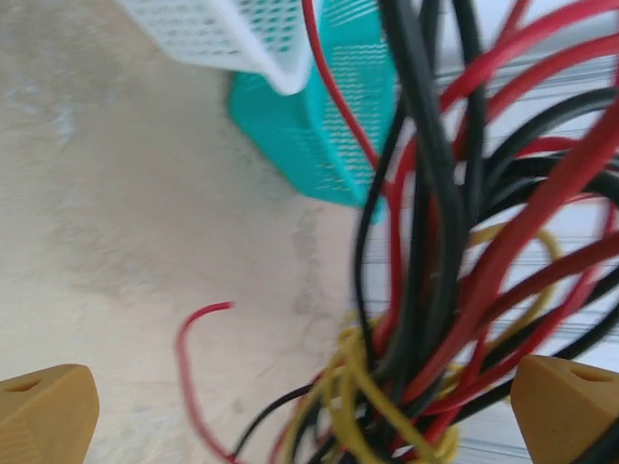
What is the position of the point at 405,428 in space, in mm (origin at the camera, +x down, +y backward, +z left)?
(48, -103, -23)

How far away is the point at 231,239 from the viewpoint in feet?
1.367

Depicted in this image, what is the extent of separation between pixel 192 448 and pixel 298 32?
0.355m

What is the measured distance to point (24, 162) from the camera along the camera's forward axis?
228 millimetres

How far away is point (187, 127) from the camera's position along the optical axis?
35.5cm

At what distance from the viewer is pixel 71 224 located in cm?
25.5

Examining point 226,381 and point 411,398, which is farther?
point 226,381

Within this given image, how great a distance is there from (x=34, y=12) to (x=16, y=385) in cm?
24.1

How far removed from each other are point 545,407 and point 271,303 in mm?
417

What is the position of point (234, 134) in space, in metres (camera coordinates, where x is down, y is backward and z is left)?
(-0.098, -0.423, 0.075)

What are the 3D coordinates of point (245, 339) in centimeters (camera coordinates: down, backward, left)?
(11.1, -43.8, 6.6)

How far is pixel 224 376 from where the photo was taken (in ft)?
1.312

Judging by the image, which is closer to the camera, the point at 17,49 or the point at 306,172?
the point at 17,49

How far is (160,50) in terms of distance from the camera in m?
0.325

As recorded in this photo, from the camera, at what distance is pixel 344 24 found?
64.2 cm

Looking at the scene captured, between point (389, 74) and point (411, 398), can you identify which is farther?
point (389, 74)

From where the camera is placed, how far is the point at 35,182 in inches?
9.19

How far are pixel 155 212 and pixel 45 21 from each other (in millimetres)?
141

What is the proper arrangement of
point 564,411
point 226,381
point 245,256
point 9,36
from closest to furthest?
1. point 564,411
2. point 9,36
3. point 226,381
4. point 245,256

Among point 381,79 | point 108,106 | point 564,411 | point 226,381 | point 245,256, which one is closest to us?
point 564,411

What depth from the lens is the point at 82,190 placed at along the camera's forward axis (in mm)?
262

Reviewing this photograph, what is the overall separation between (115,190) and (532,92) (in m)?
0.779

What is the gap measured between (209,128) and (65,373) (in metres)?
0.328
